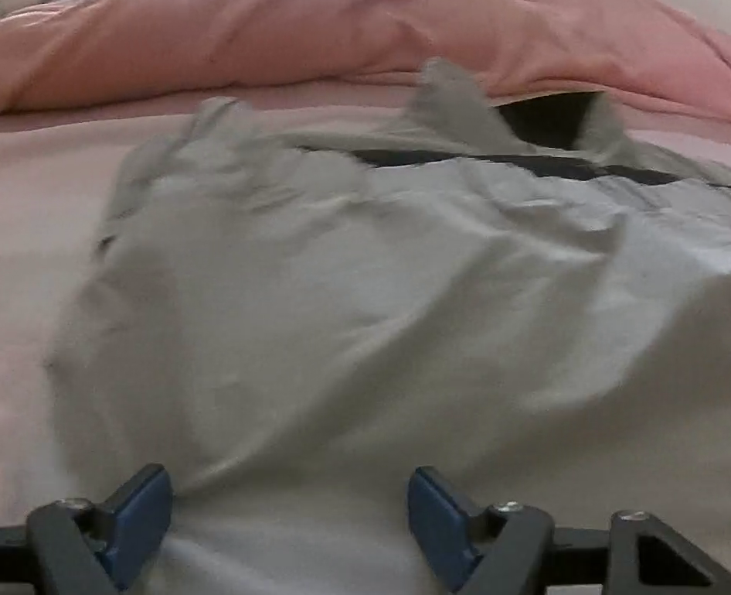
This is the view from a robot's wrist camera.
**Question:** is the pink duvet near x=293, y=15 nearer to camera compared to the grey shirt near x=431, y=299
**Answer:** No.

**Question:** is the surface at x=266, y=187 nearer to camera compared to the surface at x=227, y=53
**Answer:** Yes.

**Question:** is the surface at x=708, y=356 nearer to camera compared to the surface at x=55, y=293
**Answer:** Yes.

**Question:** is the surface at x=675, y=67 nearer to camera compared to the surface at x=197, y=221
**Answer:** No.

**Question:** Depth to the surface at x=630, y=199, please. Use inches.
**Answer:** 11.9 inches, roughly.

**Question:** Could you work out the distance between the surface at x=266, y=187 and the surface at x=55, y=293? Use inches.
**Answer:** Looks like 4.3 inches.

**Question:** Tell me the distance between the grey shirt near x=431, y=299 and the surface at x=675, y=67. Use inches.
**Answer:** That's roughly 29.1 inches.

